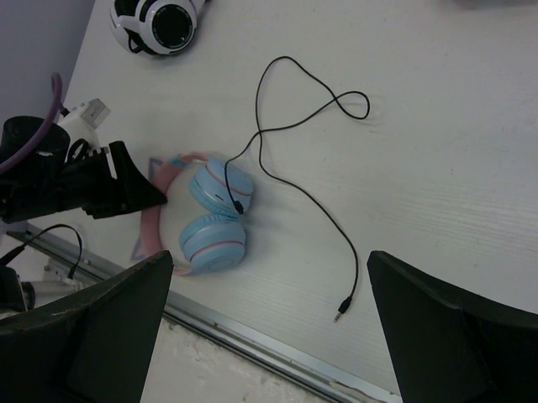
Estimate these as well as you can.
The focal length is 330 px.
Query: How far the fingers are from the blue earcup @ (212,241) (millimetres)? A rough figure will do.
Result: 247 mm.
